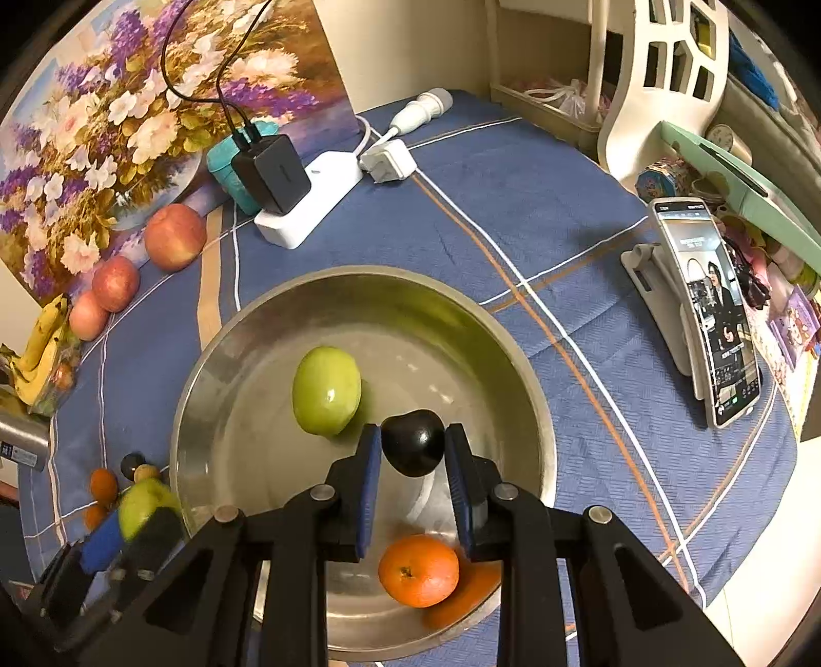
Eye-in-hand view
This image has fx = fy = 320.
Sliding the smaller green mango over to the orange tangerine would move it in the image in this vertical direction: down.
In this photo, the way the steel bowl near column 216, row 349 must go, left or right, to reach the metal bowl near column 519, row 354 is right.
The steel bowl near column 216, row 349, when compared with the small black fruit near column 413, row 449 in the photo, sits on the left.
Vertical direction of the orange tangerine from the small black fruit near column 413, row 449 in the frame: down
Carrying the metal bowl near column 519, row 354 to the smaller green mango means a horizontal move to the left in the frame.
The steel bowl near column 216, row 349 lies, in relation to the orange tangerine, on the left side of it in the image.
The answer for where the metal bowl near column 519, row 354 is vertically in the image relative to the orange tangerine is up.
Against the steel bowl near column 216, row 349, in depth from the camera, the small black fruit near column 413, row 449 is closer.
